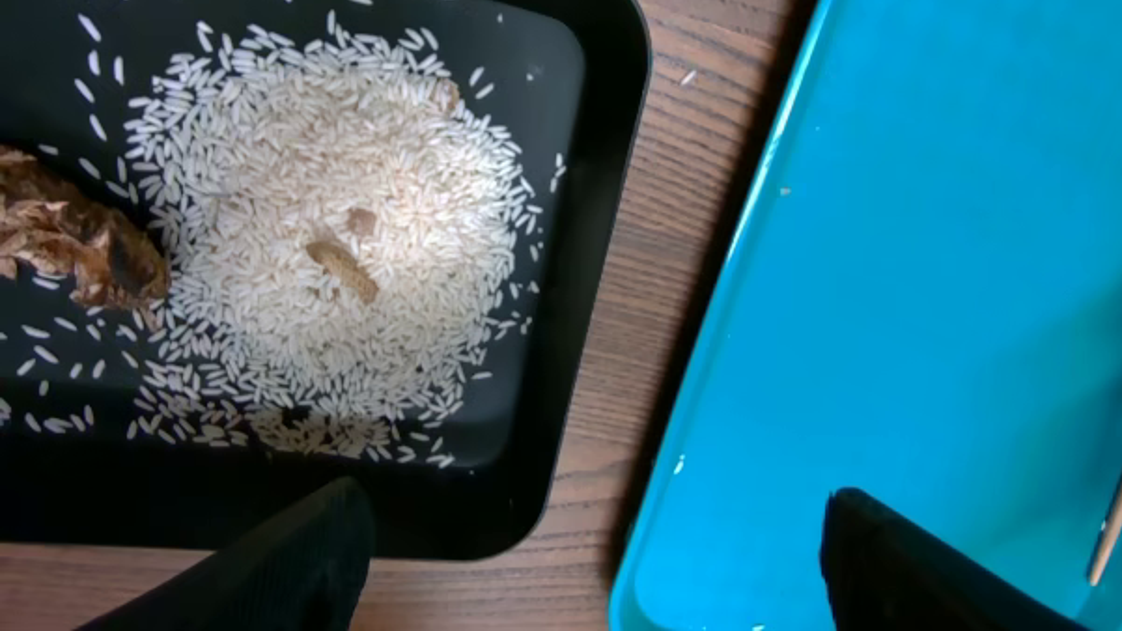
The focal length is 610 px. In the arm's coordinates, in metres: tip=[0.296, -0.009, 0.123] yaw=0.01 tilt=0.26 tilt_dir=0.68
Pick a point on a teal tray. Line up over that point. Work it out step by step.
Teal tray: pixel (934, 239)
Where the gripper would land: (521, 287)
Error right in the picture ≈ 0.171 m
Error up in the picture ≈ 0.012 m
Picture right, in the arm's axes = (cos(yaw), sin(yaw)) = (cos(0.01), sin(0.01)) = (1.000, 0.010)
Picture up, in the arm's axes = (-sin(yaw), cos(yaw)) = (-0.010, 1.000)
Move = error right · picture right + error up · picture up = 0.171 · (1.000, 0.010) + 0.012 · (-0.010, 1.000) = (0.171, 0.014) m
New position = tip + move = (0.296, -0.009) + (0.171, 0.014) = (0.467, 0.005) m
Distance to move = √(0.171² + 0.014²) = 0.172 m
Already lined up (within 0.02 m)? 0.172 ≥ 0.02, so no
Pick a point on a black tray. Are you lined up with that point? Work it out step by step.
Black tray: pixel (559, 71)
Where the gripper would land: (521, 287)
Error right in the picture ≈ 0.015 m
Error up in the picture ≈ 0.074 m
Picture right, in the arm's axes = (cos(yaw), sin(yaw)) = (cos(0.01), sin(0.01)) = (1.000, 0.010)
Picture up, in the arm's axes = (-sin(yaw), cos(yaw)) = (-0.010, 1.000)
Move = error right · picture right + error up · picture up = 0.015 · (1.000, 0.010) + 0.074 · (-0.010, 1.000) = (0.014, 0.074) m
New position = tip + move = (0.296, -0.009) + (0.014, 0.074) = (0.310, 0.065) m
Distance to move = √(0.014² + 0.074²) = 0.075 m
Lined up (within 0.02 m)? 0.075 ≥ 0.02, so no
